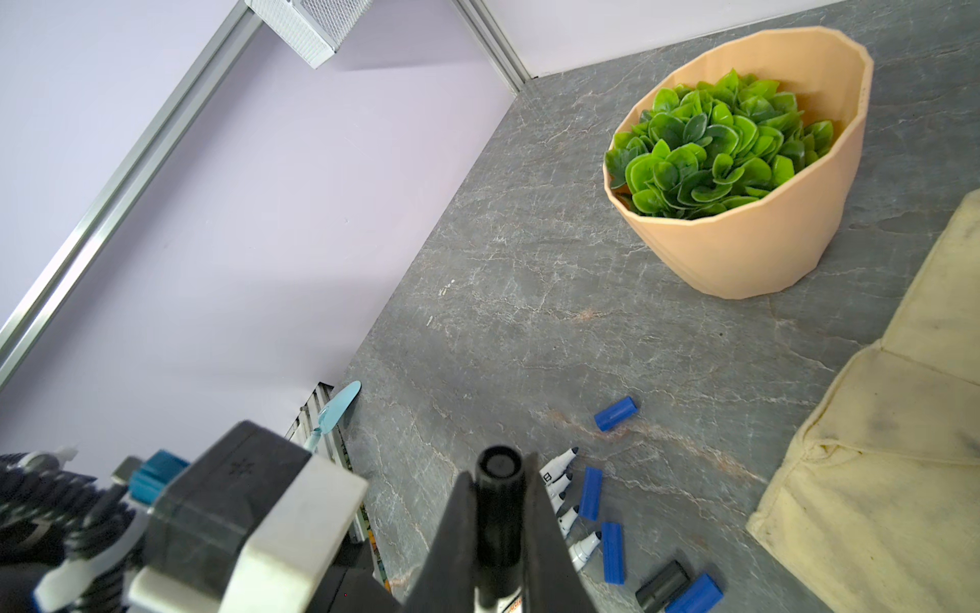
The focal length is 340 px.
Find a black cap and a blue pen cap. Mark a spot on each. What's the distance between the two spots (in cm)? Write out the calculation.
Black cap: pixel (661, 590), depth: about 21.5 cm
Blue pen cap: pixel (607, 418), depth: about 28.3 cm
Gap across the image: about 7.9 cm
Depth gap = 28.3 - 21.5 = 6.8 cm
Straight-line distance = sqrt(gap across the image^2 + depth gap^2) = sqrt(7.9^2 + 6.8^2) = 10.4 cm
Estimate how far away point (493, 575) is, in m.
0.08
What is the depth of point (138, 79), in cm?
44.8
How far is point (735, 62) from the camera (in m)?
0.23
